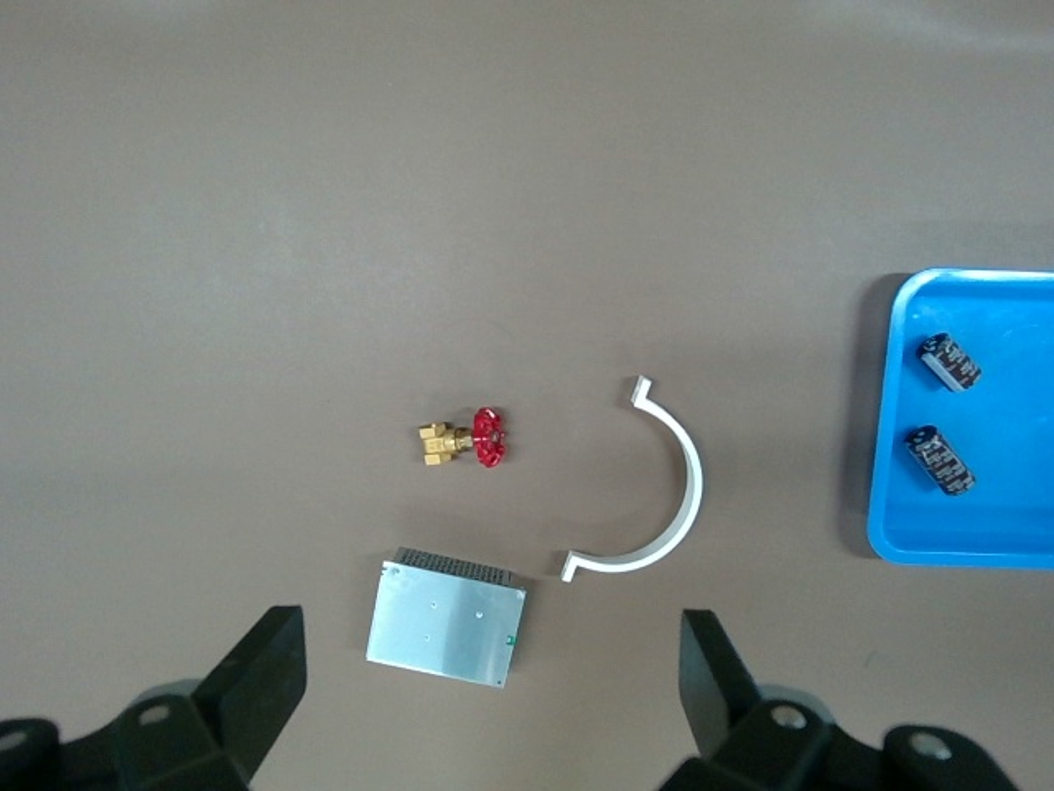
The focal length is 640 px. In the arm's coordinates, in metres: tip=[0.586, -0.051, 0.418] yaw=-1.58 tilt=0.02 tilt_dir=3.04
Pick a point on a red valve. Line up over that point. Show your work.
Red valve: pixel (488, 437)
Where the gripper would land: (522, 421)
Offset right in the picture ≈ -0.028 m
Offset up in the picture ≈ -0.007 m
Picture right, in the arm's axes = (cos(yaw), sin(yaw)) = (cos(-1.58), sin(-1.58)) = (-0.009, -1.000)
Picture up, in the arm's axes = (-sin(yaw), cos(yaw)) = (1.000, -0.009)
Move = offset right × picture right + offset up × picture up = -0.028 × (-0.009, -1.000) + (-0.007) × (1.000, -0.009) = (-0.007, 0.028) m
Target = tip + move = (0.586, -0.051) + (-0.007, 0.028) = (0.579, -0.023) m
Length of the move = √((-0.007)² + 0.028²) = 0.029 m
Lined up to begin with (within 0.02 m)? 0.029 ≥ 0.02, so no
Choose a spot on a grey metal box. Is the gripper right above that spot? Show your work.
Grey metal box: pixel (448, 613)
Where the gripper would land: (522, 421)
Offset right in the picture ≈ -0.068 m
Offset up in the picture ≈ -0.168 m
Picture right, in the arm's axes = (cos(yaw), sin(yaw)) = (cos(-1.58), sin(-1.58)) = (-0.009, -1.000)
Picture up, in the arm's axes = (-sin(yaw), cos(yaw)) = (1.000, -0.009)
Move = offset right × picture right + offset up × picture up = -0.068 × (-0.009, -1.000) + (-0.168) × (1.000, -0.009) = (-0.167, 0.070) m
Target = tip + move = (0.586, -0.051) + (-0.167, 0.070) = (0.419, 0.019) m
Length of the move = √((-0.167)² + 0.070²) = 0.181 m
Lined up (within 0.02 m)? 0.181 ≥ 0.02, so no
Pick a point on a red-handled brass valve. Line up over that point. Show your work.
Red-handled brass valve: pixel (445, 444)
Where the gripper would land: (522, 421)
Offset right in the picture ≈ -0.067 m
Offset up in the picture ≈ -0.015 m
Picture right, in the arm's axes = (cos(yaw), sin(yaw)) = (cos(-1.58), sin(-1.58)) = (-0.009, -1.000)
Picture up, in the arm's axes = (-sin(yaw), cos(yaw)) = (1.000, -0.009)
Move = offset right × picture right + offset up × picture up = -0.067 × (-0.009, -1.000) + (-0.015) × (1.000, -0.009) = (-0.014, 0.067) m
Target = tip + move = (0.586, -0.051) + (-0.014, 0.067) = (0.572, 0.016) m
Length of the move = √((-0.014)² + 0.067²) = 0.068 m
Lined up to begin with (within 0.02 m)? 0.068 ≥ 0.02, so no
